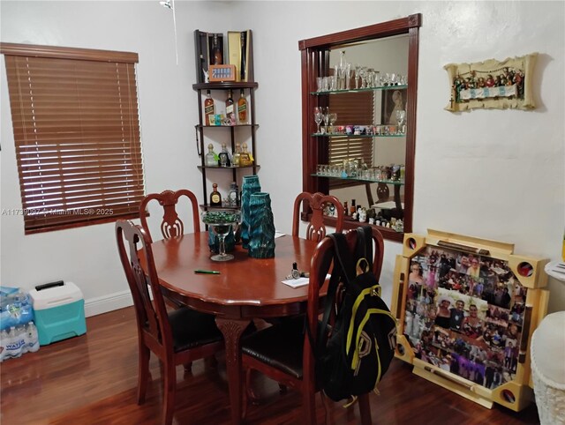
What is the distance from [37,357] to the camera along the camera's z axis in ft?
9.59

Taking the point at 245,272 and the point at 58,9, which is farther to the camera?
the point at 58,9

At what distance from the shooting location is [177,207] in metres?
3.97

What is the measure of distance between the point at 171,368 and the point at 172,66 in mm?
2574

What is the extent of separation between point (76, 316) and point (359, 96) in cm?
252

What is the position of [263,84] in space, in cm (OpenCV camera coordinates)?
(-16, -108, 382)

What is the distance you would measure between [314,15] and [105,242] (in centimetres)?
235

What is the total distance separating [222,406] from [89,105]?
2369 millimetres

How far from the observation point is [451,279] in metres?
2.51

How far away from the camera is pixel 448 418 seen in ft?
7.41

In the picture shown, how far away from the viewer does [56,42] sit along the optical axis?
3.18 meters

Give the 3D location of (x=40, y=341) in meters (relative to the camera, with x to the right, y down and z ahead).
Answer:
(-1.63, 0.87, 3.05)

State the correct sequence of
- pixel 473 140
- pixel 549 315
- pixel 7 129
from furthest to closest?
pixel 7 129, pixel 473 140, pixel 549 315

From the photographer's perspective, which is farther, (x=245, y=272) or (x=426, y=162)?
(x=426, y=162)

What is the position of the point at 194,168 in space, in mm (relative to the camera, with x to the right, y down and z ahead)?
(-777, -387, 4008)

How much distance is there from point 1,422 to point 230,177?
2.57 m

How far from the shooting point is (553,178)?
2.16m

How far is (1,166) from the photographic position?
3074 mm

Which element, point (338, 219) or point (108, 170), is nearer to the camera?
point (338, 219)

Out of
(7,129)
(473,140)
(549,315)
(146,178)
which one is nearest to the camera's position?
(549,315)

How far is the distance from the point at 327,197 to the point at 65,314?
77.8 inches

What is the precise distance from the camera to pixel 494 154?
7.76ft

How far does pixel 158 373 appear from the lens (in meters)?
2.69
